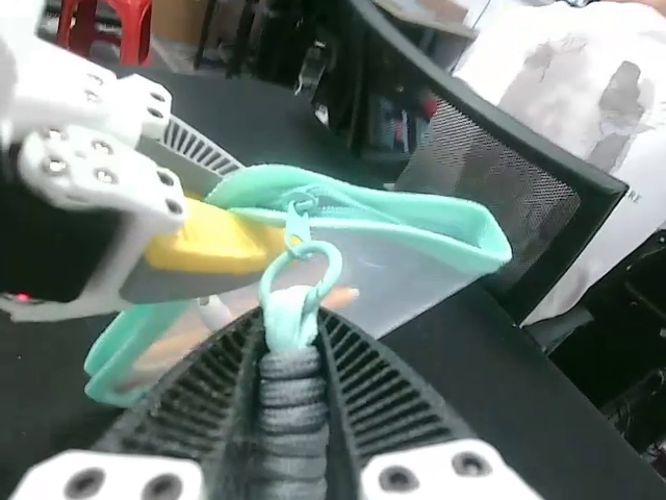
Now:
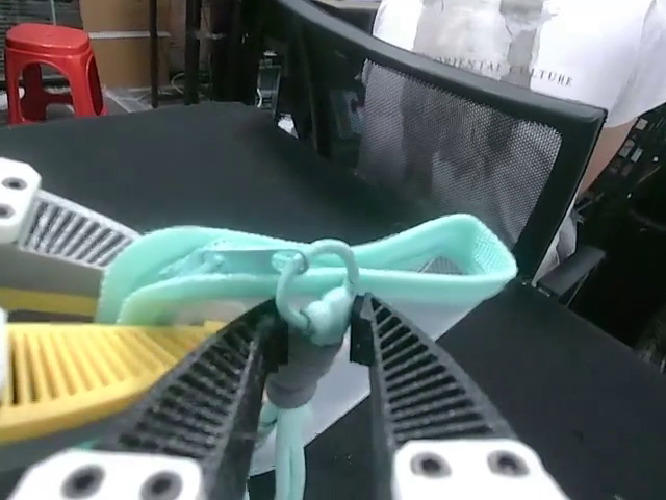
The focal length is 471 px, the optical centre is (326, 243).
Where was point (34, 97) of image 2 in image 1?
[84, 29]
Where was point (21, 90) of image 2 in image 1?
[73, 19]
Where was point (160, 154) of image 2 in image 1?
[205, 121]
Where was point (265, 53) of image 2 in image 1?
[316, 43]
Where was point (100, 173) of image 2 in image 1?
hidden
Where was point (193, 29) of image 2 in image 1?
[251, 3]
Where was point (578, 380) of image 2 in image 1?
[541, 424]
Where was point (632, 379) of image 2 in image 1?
[590, 435]
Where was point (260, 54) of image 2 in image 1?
[310, 42]
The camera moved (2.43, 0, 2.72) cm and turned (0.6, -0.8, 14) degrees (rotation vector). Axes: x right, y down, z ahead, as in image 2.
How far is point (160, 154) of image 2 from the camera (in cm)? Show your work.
Same point in image 1: (205, 121)
Lens distortion: small
With the camera's turn undone = (205, 121) rotated by (-0.6, 0.8, -14) degrees = (187, 159)
Disparity in x = 187 - 160 = 27 px
Pixels from centre = 187 - 326 = -139 px
Depth = (focal length * move right - pixels from centre * move ahead) / disparity = (471 * 2.43 - (-139) * 2.72) / 27 = (1144.53 - (-378.08)) / 27 = 1522.61 / 27 = 56.4 cm
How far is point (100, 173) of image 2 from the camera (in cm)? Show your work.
Same point in image 1: hidden, so can't triangulate
Estimated depth ≈ 51.8 cm
